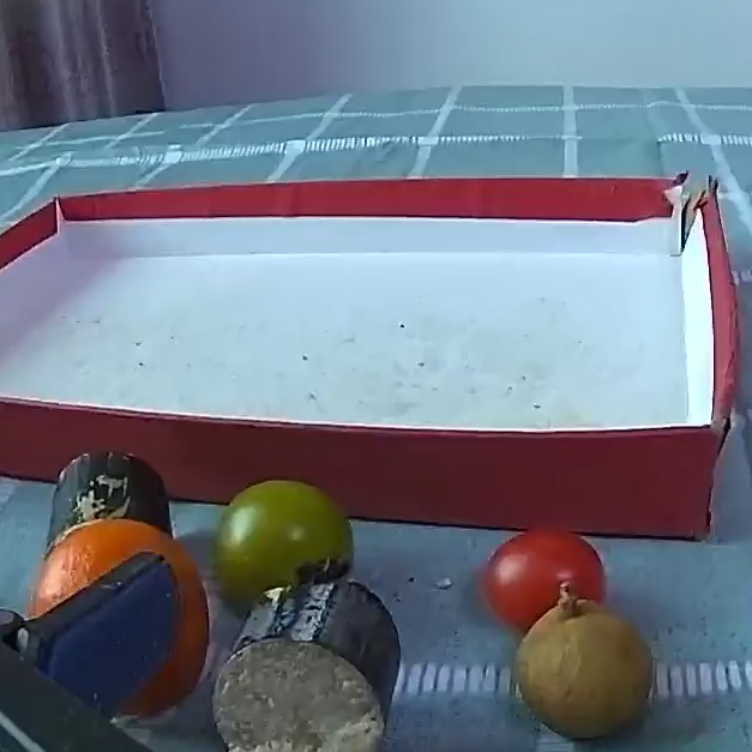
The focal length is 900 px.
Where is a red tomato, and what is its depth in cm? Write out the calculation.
Location: (522, 583)
Edge pixels: (486, 598), (597, 552)
Size in the image = √((597 − 486)² + (598 − 552)²) = 120 px
True size ≈ 2.7 cm
Distance from the camera = focal length × true size / size in the image = 900 × 2.7 / 120 = 20.2 cm
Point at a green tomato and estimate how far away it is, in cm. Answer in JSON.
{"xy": [282, 534], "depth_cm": 20.0}
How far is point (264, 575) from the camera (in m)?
0.198
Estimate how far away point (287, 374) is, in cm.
31.6
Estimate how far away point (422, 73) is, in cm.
125.4
